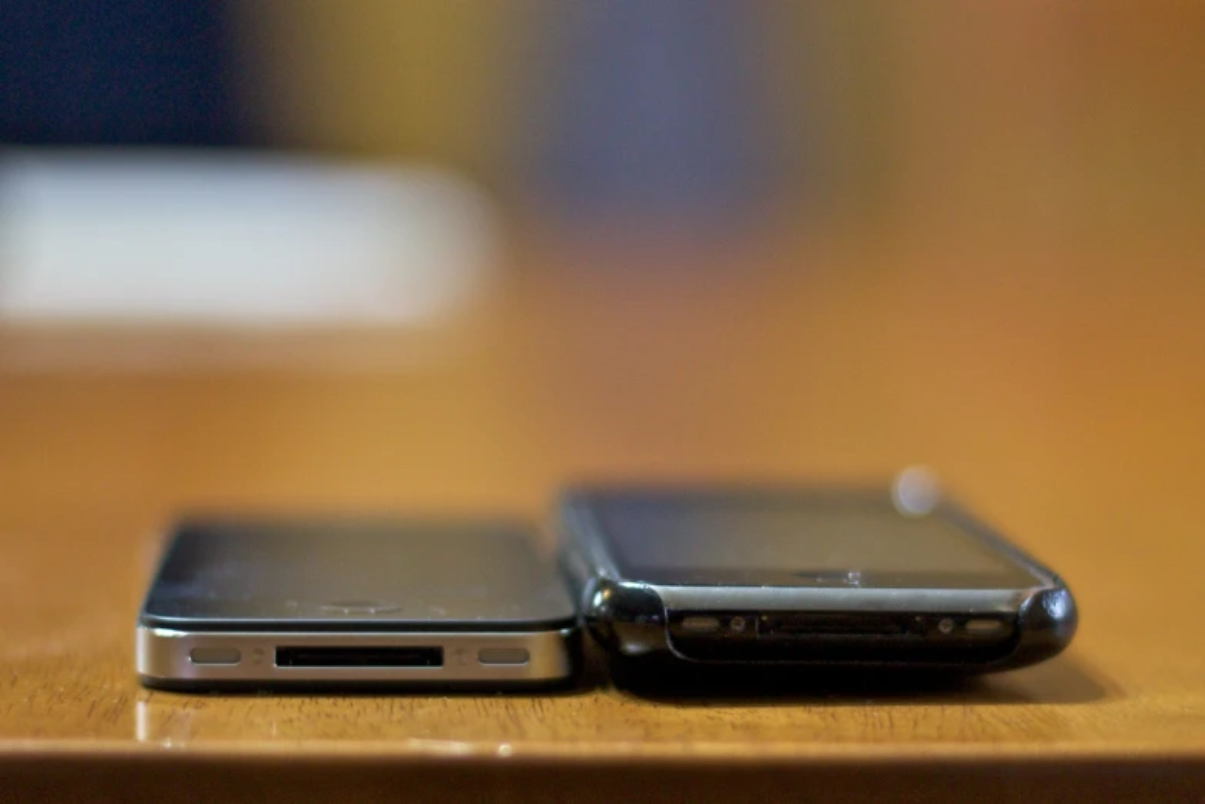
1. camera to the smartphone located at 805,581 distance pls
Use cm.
Approx. 26.2 cm.
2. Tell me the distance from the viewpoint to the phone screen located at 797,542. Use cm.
Approx. 29.0 cm.
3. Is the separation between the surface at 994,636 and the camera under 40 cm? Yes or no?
Yes.
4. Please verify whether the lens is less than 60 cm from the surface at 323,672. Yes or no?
Yes.
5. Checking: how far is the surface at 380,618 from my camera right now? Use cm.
Approx. 25.9 cm.
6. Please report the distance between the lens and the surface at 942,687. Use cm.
Approx. 26.6 cm.
